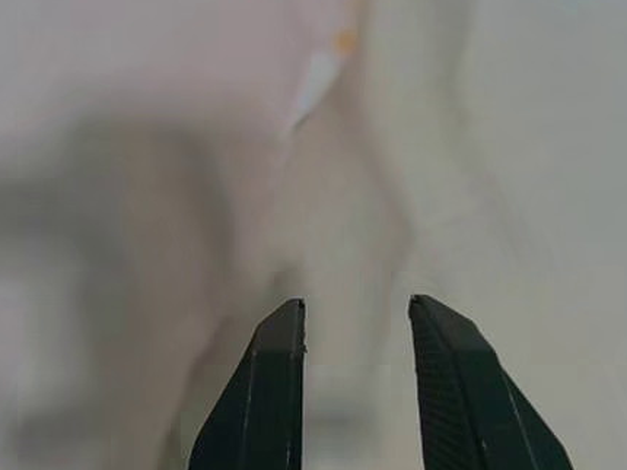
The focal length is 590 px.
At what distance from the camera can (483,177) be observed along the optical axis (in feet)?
0.794

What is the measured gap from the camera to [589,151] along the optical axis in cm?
24.4

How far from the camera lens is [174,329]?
0.149 meters

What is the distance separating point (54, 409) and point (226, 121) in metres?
0.081

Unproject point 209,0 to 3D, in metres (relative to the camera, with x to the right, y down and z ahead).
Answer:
(-0.026, -0.059, 0.148)

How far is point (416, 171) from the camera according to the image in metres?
0.245

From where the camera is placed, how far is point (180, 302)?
14.9 cm

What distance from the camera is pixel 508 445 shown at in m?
0.073

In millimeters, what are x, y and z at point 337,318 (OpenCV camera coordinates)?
(9, 32, 224)

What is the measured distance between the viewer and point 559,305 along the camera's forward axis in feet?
0.724

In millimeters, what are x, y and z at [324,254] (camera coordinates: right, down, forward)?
(4, 8, 231)

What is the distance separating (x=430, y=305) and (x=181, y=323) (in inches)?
2.85

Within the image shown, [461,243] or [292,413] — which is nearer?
[292,413]

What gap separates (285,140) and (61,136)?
0.224 feet

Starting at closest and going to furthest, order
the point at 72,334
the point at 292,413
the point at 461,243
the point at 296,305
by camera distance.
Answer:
the point at 292,413
the point at 296,305
the point at 72,334
the point at 461,243

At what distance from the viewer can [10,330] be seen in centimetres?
12.2

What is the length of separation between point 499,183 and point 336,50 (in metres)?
0.092

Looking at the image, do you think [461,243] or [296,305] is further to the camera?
[461,243]

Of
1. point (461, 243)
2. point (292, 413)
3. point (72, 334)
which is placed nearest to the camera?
point (292, 413)

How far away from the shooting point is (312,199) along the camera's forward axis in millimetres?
236

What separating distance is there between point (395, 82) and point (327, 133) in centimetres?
4.2

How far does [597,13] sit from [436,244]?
136 mm

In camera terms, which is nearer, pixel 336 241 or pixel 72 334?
pixel 72 334
